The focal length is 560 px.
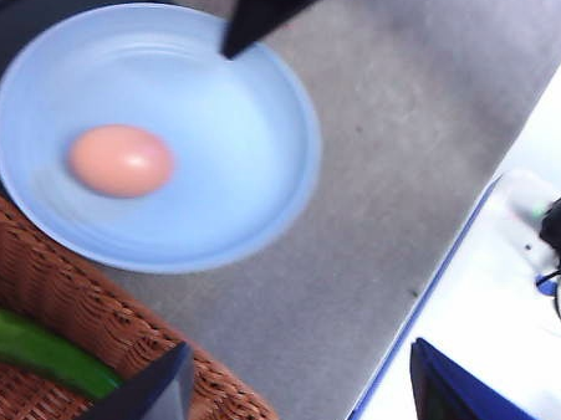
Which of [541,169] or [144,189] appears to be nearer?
[144,189]

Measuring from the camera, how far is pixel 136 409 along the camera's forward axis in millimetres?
94

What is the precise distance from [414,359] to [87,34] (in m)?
0.34

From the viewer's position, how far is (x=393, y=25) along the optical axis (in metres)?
0.62

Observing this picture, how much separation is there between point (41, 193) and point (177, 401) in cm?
27.1

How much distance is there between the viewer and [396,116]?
1.840 feet

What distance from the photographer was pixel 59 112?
14.80 inches

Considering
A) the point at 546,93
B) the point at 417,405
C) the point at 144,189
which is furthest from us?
the point at 546,93

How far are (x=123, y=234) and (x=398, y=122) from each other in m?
0.31

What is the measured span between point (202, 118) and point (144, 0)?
0.676ft

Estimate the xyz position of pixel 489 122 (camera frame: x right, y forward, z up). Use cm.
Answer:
(22.0, 58.6, 9.2)

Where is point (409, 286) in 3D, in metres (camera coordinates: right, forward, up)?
(0.109, 0.472, -0.065)

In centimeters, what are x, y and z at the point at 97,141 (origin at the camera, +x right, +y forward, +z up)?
(-11.5, 36.4, 4.3)

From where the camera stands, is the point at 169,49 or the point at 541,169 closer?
the point at 169,49

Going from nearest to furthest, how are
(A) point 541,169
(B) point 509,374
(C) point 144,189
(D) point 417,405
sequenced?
1. (D) point 417,405
2. (C) point 144,189
3. (B) point 509,374
4. (A) point 541,169

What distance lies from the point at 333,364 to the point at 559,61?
0.47 metres

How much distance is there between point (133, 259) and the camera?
34.5 centimetres

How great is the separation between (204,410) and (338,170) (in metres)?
0.25

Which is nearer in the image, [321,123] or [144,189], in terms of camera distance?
[144,189]

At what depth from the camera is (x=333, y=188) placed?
0.50m

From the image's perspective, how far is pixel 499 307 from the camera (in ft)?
1.57

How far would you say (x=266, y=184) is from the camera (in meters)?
0.40

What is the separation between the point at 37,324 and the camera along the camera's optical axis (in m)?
0.35
